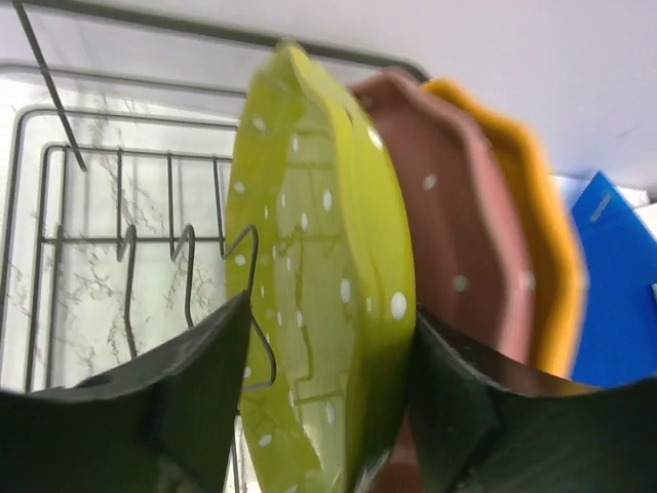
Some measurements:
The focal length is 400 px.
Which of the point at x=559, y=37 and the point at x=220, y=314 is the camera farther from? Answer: The point at x=559, y=37.
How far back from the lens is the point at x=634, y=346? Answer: Around 39.5 cm.
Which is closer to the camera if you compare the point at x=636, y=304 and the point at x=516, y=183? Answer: The point at x=516, y=183.
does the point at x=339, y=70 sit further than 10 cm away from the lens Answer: Yes.
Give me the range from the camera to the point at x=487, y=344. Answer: Around 11.6 cm.
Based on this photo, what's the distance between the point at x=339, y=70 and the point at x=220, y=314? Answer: Around 20.9 cm.
